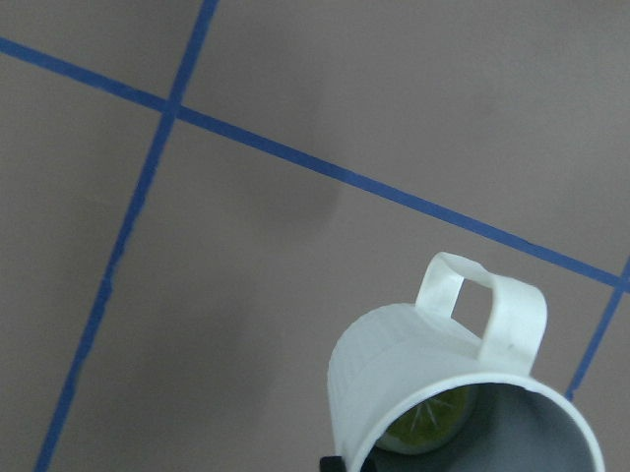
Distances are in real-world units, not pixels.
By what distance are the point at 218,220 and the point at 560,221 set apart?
277 millimetres

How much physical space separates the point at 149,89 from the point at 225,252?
0.422 feet

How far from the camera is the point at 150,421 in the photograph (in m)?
0.36

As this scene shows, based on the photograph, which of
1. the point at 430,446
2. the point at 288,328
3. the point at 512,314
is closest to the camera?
the point at 512,314

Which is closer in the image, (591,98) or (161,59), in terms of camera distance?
(161,59)

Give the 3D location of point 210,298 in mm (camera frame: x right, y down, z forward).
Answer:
(-81, 46, 352)

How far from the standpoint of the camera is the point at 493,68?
35.3 centimetres

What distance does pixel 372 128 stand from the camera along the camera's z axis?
0.35 m

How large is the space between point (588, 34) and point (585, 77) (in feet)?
0.11

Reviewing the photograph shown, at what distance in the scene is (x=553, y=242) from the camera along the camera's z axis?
1.244 ft

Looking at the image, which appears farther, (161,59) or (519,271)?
(519,271)

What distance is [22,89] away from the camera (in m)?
0.32

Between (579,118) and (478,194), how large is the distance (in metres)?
0.10

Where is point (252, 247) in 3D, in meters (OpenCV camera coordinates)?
(-0.048, 0.007, 0.350)

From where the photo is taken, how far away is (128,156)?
0.33 meters

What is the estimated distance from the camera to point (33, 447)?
0.35 metres

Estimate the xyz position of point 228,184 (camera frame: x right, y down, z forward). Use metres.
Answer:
(-0.065, -0.041, 0.341)

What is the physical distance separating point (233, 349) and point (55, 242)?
0.503ft

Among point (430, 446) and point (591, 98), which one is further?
point (591, 98)

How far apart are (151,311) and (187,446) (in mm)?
116

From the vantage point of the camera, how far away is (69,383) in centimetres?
34.9

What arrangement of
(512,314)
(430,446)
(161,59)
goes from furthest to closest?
(161,59), (430,446), (512,314)

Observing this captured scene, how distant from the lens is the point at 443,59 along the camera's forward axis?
1.139 feet
